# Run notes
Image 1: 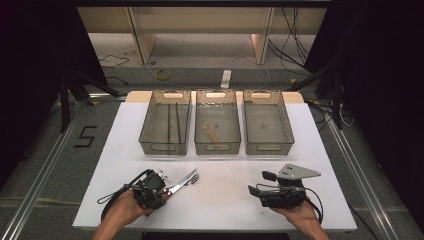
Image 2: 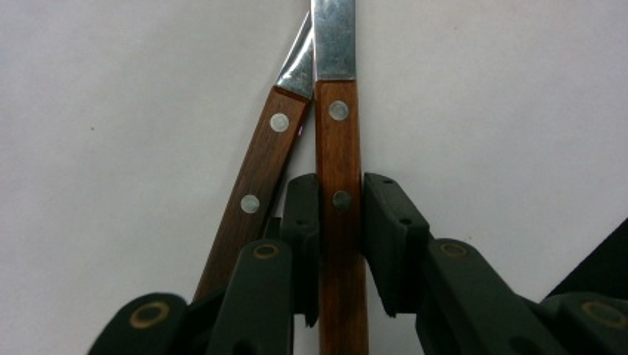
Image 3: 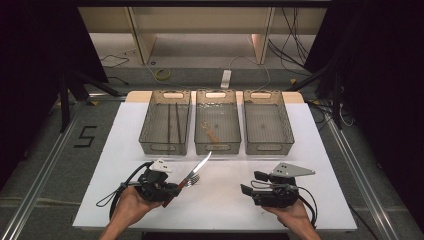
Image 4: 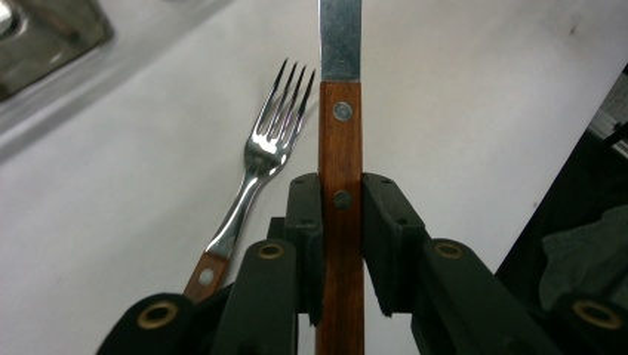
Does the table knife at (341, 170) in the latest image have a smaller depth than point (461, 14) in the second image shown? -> Yep.
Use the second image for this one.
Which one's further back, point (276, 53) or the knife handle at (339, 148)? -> Point (276, 53).
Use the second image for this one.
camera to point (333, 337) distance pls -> 8.8 centimeters.
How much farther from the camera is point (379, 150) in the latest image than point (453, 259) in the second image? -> 11.9 centimeters.
